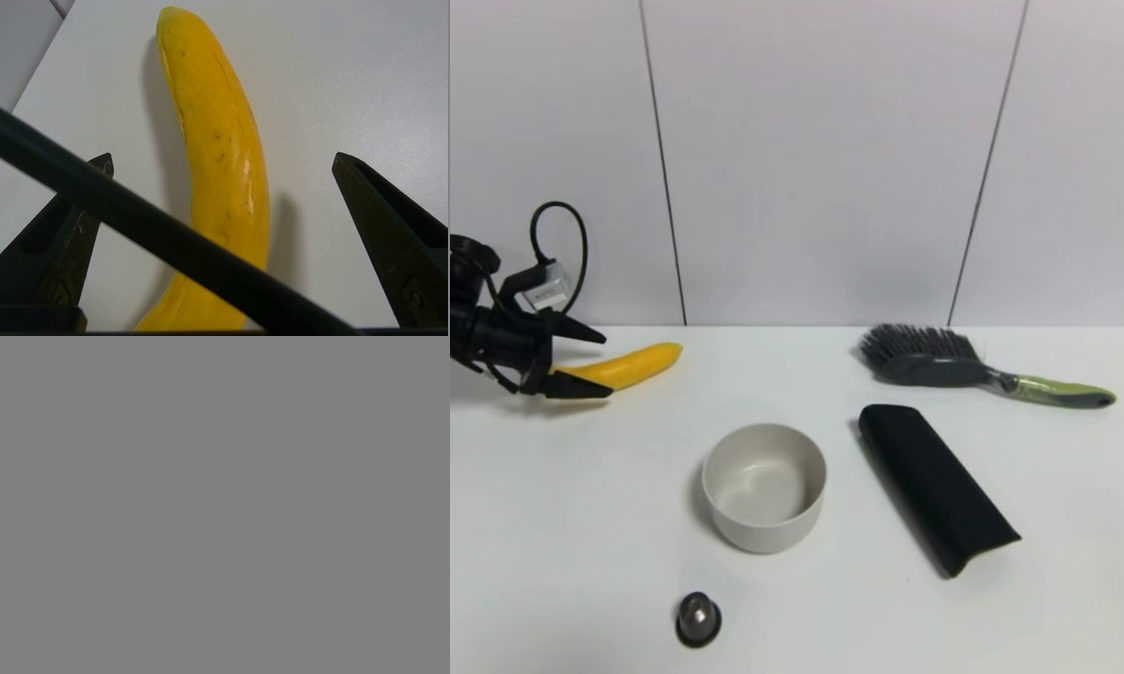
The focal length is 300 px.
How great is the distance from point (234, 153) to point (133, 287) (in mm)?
92

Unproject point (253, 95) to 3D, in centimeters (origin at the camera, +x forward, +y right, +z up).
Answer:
(18.1, 1.7, 4.3)

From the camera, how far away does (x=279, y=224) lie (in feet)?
0.53

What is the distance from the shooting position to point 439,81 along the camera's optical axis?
0.583 feet

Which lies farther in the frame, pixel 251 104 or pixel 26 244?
pixel 251 104

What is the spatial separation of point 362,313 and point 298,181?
0.230ft

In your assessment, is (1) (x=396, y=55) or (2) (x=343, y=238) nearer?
(2) (x=343, y=238)

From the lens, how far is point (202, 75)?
0.14m

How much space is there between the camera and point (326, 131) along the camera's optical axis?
0.17 m

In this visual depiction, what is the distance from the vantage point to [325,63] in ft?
0.60

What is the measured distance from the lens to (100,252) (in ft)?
0.53

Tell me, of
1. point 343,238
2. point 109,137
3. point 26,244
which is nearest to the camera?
point 26,244

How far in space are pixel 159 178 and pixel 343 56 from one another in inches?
5.15

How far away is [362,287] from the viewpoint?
0.501ft

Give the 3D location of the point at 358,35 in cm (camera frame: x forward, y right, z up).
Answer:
(18.7, 8.1, 8.0)

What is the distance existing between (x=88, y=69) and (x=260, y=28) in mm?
115

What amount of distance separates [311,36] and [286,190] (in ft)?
0.32

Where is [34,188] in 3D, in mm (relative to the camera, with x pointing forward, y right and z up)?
(173, -115, -13)

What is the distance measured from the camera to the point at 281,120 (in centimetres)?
17.6

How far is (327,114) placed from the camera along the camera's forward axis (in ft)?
0.58

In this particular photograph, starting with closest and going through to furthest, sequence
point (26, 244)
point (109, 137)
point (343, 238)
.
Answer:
1. point (26, 244)
2. point (343, 238)
3. point (109, 137)

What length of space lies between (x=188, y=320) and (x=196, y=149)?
71mm
